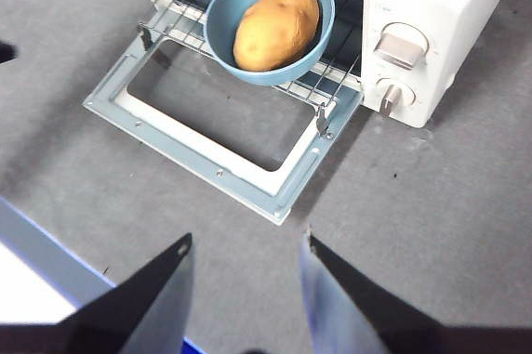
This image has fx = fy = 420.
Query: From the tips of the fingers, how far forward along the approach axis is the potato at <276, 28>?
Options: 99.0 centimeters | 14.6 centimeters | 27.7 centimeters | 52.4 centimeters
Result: 27.7 centimeters
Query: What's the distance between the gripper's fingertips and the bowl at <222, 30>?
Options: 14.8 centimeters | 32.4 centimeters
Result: 32.4 centimeters
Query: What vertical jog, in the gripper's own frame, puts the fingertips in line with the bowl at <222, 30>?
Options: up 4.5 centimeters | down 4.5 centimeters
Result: up 4.5 centimeters
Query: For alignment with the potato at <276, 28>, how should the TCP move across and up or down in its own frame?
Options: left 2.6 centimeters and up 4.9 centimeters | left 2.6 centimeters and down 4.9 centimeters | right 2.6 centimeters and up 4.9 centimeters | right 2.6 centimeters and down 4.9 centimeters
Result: right 2.6 centimeters and up 4.9 centimeters
